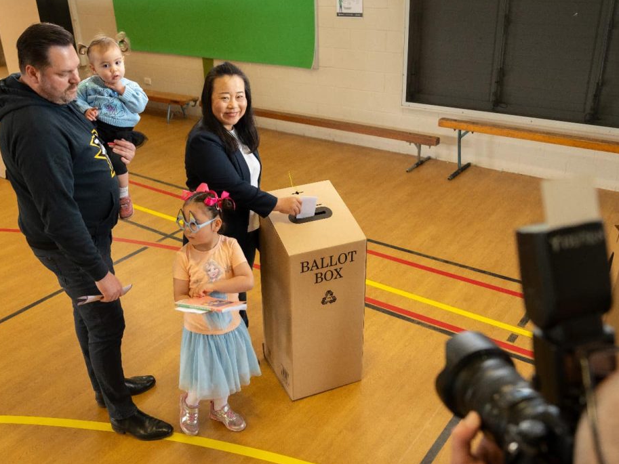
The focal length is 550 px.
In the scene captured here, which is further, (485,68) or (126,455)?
(485,68)

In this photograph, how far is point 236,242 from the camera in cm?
233

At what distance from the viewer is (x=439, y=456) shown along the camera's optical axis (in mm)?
2266

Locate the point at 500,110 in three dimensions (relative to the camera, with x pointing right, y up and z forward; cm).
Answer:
(183, 117, 517)

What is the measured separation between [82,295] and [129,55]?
21.9 ft

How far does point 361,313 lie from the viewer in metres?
2.54

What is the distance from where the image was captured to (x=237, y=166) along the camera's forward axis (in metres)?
2.41

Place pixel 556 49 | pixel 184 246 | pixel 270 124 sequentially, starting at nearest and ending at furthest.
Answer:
pixel 184 246, pixel 556 49, pixel 270 124

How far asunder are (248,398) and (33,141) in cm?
150

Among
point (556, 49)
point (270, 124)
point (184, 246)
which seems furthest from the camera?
point (270, 124)

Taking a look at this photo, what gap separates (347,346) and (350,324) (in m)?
0.12

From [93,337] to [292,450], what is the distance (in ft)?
3.11

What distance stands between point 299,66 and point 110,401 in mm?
4765

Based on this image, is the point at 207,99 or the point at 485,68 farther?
the point at 485,68

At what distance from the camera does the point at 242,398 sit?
2629mm

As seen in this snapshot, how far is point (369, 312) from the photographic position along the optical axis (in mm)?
3255

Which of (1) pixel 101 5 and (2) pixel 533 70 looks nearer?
(2) pixel 533 70

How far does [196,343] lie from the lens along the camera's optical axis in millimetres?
2288

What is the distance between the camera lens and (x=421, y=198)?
4843 millimetres

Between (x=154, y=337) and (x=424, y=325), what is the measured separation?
1526mm

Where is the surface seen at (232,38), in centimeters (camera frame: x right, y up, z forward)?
(-93, 236, 668)

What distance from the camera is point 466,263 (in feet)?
12.3

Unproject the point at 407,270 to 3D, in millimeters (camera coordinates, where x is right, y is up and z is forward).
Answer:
(669, -262, 3696)
